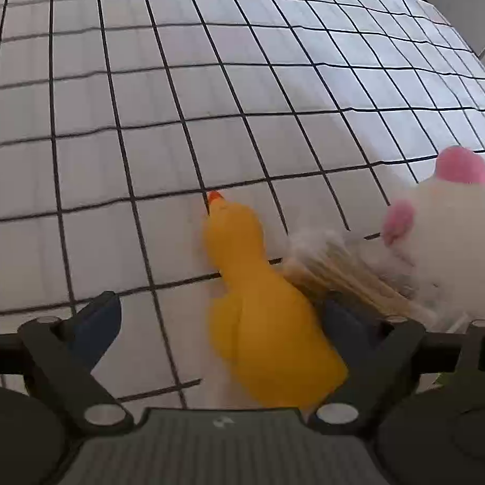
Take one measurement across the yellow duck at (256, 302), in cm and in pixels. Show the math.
True size ≈ 3.7 cm
Endpoints: (209, 332), (288, 283)
Apparent size = √((288 - 209)² + (332 - 283)²) = 93 px
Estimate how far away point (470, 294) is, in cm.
14.4
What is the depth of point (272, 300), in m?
0.15
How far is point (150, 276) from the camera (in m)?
0.18
